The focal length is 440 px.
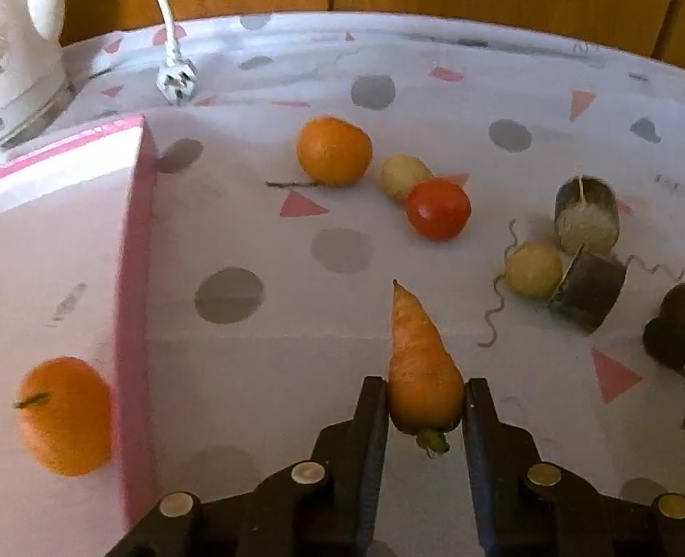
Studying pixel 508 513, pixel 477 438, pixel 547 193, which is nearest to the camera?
pixel 508 513

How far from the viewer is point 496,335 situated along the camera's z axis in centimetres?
16.6

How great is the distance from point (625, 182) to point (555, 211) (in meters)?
0.093

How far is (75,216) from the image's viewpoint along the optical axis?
217mm

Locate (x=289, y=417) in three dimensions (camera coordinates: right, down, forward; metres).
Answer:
(-0.019, 0.048, 0.145)

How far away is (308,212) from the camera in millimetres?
216

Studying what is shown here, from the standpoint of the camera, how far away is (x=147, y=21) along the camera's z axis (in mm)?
375

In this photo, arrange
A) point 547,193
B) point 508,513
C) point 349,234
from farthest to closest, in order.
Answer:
point 547,193, point 349,234, point 508,513

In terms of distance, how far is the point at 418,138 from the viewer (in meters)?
0.262

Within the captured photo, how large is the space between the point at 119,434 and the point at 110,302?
86 millimetres

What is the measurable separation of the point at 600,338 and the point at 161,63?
427mm

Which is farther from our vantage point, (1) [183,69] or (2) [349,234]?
(1) [183,69]

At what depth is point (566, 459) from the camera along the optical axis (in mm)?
129

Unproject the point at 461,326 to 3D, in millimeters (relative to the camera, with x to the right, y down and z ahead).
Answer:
(47, 20, 169)

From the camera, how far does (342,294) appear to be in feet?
0.594

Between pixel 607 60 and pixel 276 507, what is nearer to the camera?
pixel 276 507

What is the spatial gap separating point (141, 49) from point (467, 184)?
35.1 centimetres

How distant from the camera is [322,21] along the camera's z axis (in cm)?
36.4

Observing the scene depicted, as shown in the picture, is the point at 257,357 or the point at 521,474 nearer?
the point at 521,474

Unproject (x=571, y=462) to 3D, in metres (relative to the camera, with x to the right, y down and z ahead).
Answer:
(0.078, 0.067, 0.128)

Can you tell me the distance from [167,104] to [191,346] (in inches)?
9.16

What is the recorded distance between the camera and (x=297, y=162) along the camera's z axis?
0.795 feet
